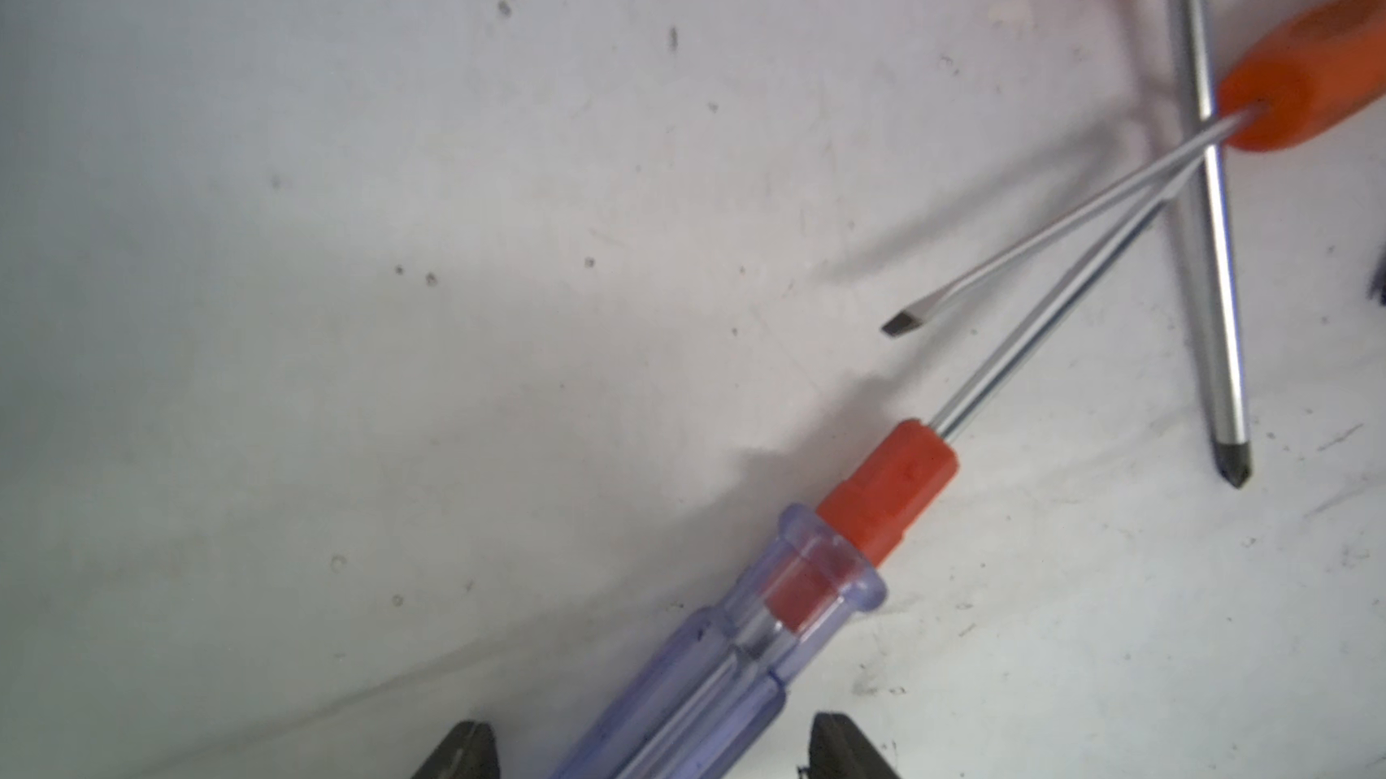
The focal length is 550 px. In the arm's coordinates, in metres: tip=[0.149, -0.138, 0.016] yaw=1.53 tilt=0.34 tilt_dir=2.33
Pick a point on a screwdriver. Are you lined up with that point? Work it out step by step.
Screwdriver: at (684, 721)
Going straight down, the gripper lands at: (633, 735)
Error right in the picture ≈ 0.006 m
Error up in the picture ≈ 0.009 m
Picture right, in the arm's axes = (cos(yaw), sin(yaw)) = (cos(1.53), sin(1.53)) = (0.041, 0.999)
Picture up, in the arm's axes = (-sin(yaw), cos(yaw)) = (-0.999, 0.041)
Move = error right × picture right + error up × picture up = 0.006 × (0.041, 0.999) + 0.009 × (-0.999, 0.041) = (-0.009, 0.006) m
Target = tip + move = (0.149, -0.138) + (-0.009, 0.006) = (0.140, -0.132) m
Distance to move = √((-0.009)² + 0.006²) = 0.011 m
Lined up (within 0.02 m)? 0.011 < 0.02, so yes
